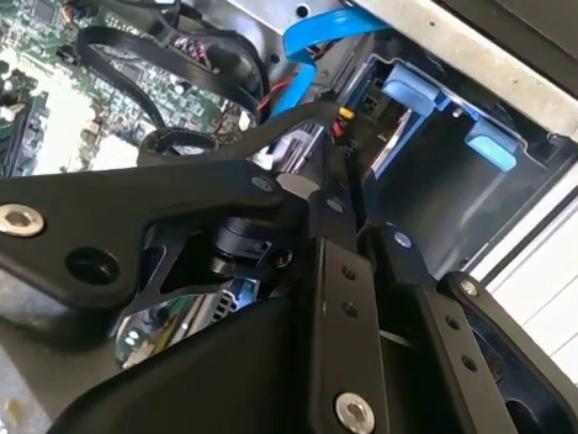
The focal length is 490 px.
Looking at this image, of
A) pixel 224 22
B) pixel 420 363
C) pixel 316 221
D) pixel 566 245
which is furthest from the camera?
pixel 566 245

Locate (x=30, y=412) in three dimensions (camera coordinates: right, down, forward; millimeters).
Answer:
(-33, 25, 66)

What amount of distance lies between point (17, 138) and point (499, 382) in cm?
34.1

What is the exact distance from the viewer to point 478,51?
0.122m

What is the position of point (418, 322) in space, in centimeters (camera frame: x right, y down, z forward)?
(2.5, 2.0, 9.4)

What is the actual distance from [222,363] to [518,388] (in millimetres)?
62

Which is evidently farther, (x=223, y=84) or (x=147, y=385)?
(x=223, y=84)

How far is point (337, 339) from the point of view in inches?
3.06

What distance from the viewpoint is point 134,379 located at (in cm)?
6.6

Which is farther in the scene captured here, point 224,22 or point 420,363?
point 224,22

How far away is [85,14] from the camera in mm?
284

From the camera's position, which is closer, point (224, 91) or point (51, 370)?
point (51, 370)

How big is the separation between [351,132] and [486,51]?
0.049 meters

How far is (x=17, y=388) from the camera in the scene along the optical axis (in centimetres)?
6.7

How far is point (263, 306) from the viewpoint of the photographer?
3.48 inches

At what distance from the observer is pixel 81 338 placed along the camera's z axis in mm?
72

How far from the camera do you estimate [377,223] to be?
0.129 meters

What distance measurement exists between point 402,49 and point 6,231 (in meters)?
0.114

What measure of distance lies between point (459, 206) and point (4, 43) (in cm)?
29.1

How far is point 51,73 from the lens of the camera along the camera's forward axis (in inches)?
12.35

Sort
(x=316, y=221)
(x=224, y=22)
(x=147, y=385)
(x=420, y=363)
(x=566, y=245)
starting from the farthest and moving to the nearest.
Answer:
(x=566, y=245)
(x=224, y=22)
(x=316, y=221)
(x=420, y=363)
(x=147, y=385)

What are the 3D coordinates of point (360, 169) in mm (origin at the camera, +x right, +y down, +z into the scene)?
(23, -15, 152)
